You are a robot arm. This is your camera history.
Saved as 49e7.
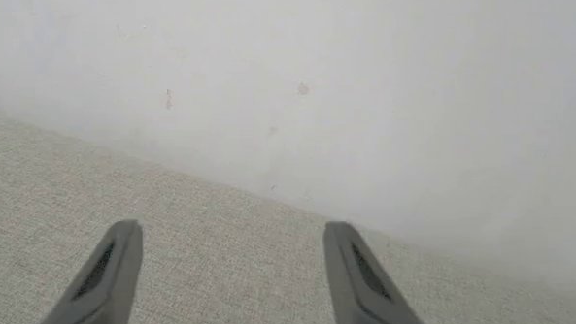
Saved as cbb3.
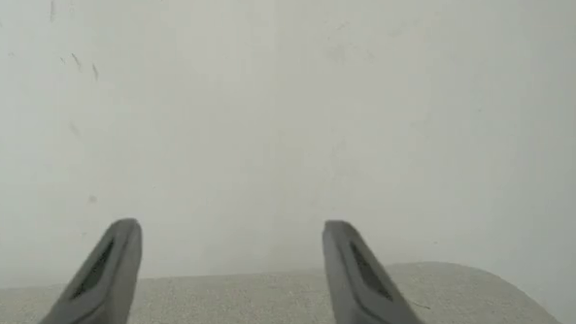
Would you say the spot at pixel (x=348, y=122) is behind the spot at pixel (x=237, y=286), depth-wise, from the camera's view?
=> yep
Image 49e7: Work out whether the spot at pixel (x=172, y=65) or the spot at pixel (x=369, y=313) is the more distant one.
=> the spot at pixel (x=172, y=65)
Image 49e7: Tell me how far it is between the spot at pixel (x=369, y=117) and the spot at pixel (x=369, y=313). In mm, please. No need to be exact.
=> around 355 millimeters
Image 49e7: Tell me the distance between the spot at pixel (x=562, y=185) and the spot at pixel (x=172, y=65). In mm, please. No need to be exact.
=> around 354 millimeters
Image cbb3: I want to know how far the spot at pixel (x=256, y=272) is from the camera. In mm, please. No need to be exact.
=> around 612 millimeters
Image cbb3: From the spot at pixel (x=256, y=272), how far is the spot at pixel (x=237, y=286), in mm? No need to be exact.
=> around 149 millimeters
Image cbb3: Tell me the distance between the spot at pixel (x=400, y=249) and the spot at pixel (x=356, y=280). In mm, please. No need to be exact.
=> around 565 millimeters
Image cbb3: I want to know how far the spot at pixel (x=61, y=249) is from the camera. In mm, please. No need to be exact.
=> around 566 millimeters
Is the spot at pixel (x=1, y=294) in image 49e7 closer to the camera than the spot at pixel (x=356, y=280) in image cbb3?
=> nope
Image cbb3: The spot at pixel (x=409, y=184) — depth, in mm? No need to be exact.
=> around 610 millimeters
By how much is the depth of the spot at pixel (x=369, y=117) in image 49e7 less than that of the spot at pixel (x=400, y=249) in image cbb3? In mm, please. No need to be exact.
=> 204 millimeters
